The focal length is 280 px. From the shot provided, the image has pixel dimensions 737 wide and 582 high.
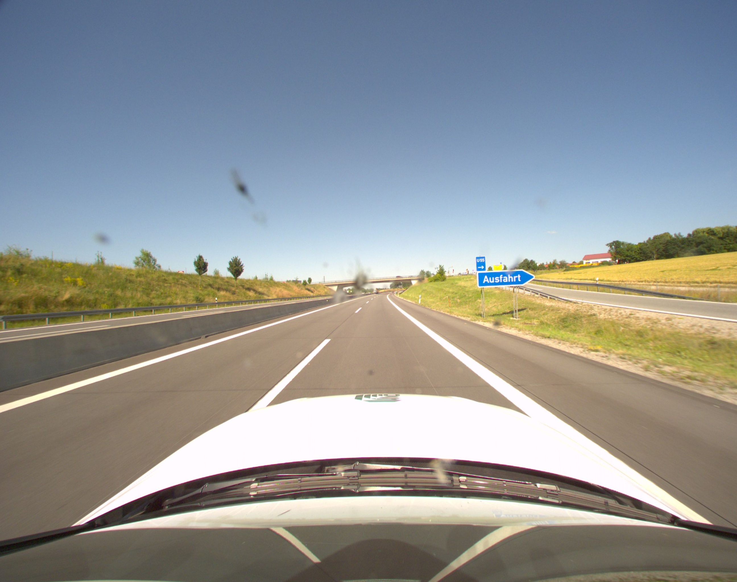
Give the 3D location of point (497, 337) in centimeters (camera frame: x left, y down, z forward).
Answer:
(-393, 150, 877)

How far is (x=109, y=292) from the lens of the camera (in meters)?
27.3

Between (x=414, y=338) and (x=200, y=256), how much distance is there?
46.2 meters

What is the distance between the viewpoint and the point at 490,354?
6.40m

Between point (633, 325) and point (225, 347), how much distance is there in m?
13.7

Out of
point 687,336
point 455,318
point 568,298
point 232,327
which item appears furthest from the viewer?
point 568,298

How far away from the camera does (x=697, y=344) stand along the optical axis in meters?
7.31

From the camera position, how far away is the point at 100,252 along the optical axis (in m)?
34.4

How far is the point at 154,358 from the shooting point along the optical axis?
6.53 metres

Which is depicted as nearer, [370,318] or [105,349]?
[105,349]

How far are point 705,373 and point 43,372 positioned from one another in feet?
39.7

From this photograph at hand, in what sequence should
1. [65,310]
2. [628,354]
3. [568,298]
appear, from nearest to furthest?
[628,354] → [568,298] → [65,310]

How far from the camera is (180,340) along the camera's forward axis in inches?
341

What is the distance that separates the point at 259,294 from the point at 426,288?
1594 inches

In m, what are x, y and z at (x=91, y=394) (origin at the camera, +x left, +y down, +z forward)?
(4.37, 1.61, 4.27)

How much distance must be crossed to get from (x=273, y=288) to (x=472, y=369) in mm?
71599

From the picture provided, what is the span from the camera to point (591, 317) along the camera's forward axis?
40.6 ft

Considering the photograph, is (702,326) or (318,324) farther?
(318,324)

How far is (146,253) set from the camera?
4603 centimetres

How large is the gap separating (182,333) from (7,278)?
994 inches

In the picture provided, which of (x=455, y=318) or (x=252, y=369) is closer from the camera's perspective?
(x=252, y=369)

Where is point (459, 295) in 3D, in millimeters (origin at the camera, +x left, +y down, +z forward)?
(-11906, 809, 38089)

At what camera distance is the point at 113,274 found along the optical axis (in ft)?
104
